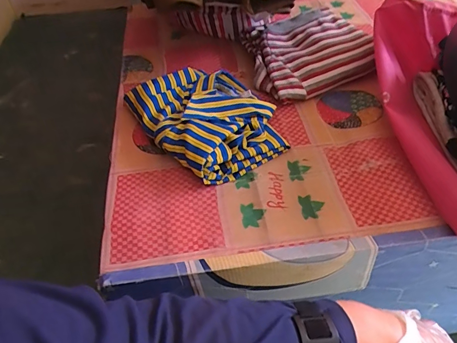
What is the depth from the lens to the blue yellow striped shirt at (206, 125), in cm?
61.2
